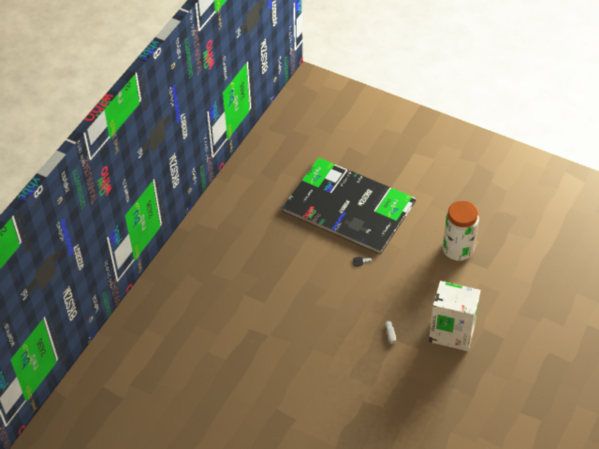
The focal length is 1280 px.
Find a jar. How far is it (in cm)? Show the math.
Pixel: (460, 230)
Edge pixels: (445, 228), (476, 232)
Span in the image = √((476 - 445)² + (232 - 228)²) = 31 px
True span ≈ 6.2 cm
Depth = focal length × true span / span in the image = 1280 × 6.2 / 31 = 256.0 cm
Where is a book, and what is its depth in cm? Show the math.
Pixel: (349, 205)
Edge pixels: (300, 183), (398, 226)
Span in the image = √((398 - 300)² + (226 - 183)²) = 107 px
True span ≈ 23.9 cm
Depth = focal length × true span / span in the image = 1280 × 23.9 / 107 = 285.9 cm
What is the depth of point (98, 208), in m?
2.391
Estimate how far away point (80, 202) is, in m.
2.320
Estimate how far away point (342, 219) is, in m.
2.724
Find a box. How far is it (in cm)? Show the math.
Pixel: (454, 315)
Edge pixels: (432, 311), (474, 320)
Span in the image = √((474 - 432)² + (320 - 311)²) = 43 px
True span ≈ 8.2 cm
Depth = focal length × true span / span in the image = 1280 × 8.2 / 43 = 244.1 cm
